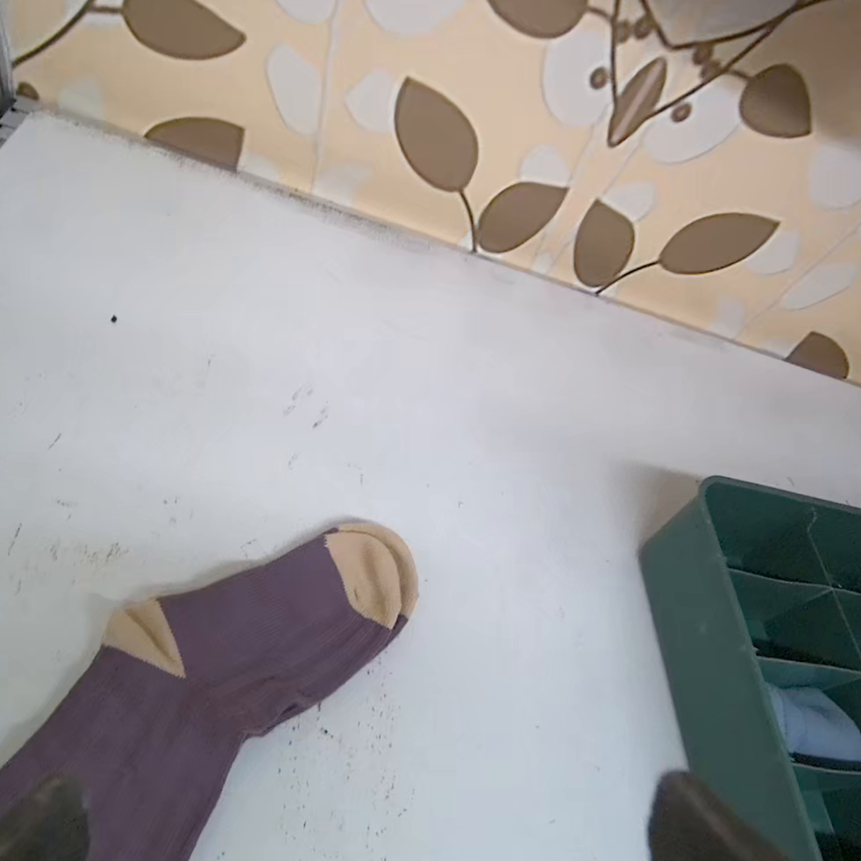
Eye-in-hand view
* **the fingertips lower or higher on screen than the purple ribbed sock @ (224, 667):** Lower.
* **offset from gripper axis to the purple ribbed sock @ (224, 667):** 8.1 centimetres to the left, 15.6 centimetres down.
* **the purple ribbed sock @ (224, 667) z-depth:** 33.5 centimetres.
